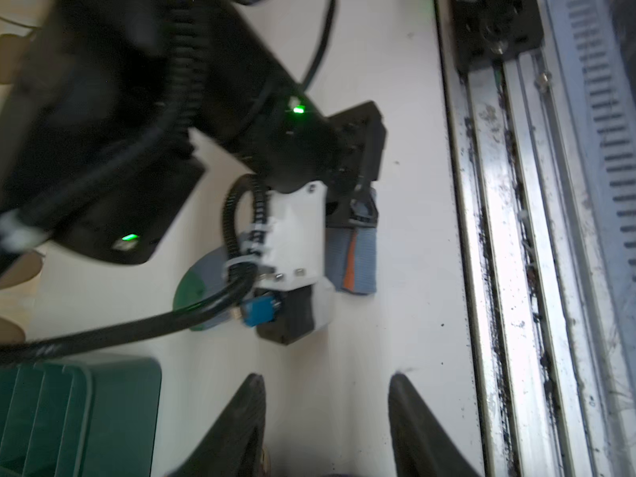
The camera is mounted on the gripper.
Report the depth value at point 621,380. 17.1 cm
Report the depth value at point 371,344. 24.6 cm
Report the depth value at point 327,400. 25.2 cm
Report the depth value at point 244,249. 15.4 cm
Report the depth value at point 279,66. 13.1 cm
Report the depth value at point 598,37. 21.6 cm
